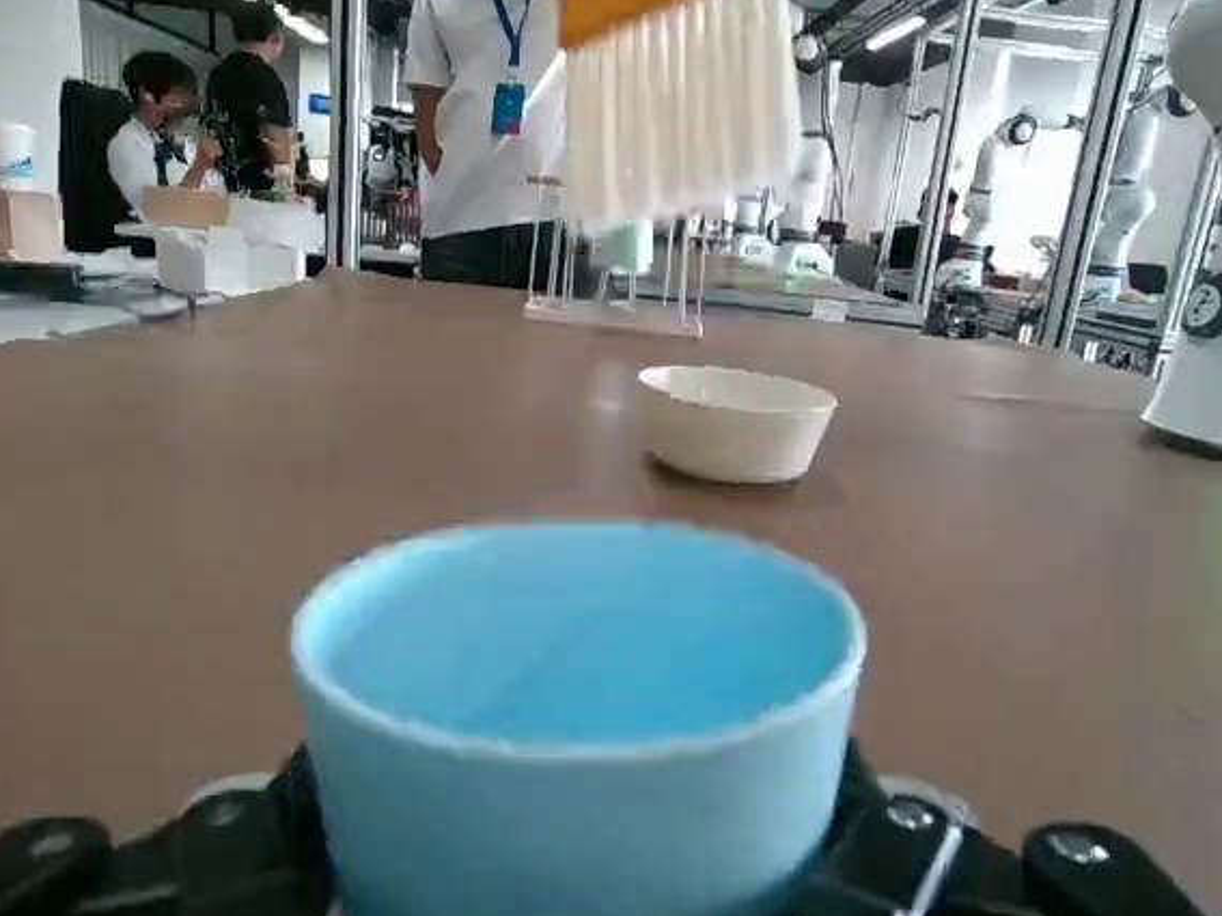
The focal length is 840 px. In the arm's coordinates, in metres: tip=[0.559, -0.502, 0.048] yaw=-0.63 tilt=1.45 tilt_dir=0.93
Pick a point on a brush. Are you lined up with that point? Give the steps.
Brush: at (679, 61)
Spot straight below the gripper: (595, 709)
Error right in the image: about 0.006 m
Error up in the image: about 0.232 m
Image right, in the arm's axes = (cos(yaw), sin(yaw)) = (cos(-0.63), sin(-0.63)) = (0.808, -0.589)
Image up, in the arm's axes = (-sin(yaw), cos(yaw)) = (0.589, 0.808)
Move = error right * image right + error up * image up = 0.006 * (0.808, -0.589) + 0.232 * (0.589, 0.808) = (0.141, 0.184) m
Goal = tip + move = (0.559, -0.502) + (0.141, 0.184) = (0.700, -0.318) m
Distance to move = sqrt(0.141^2 + 0.184^2) = 0.232 m
Lined up (within 0.02 m)? 0.232 >= 0.02, so no
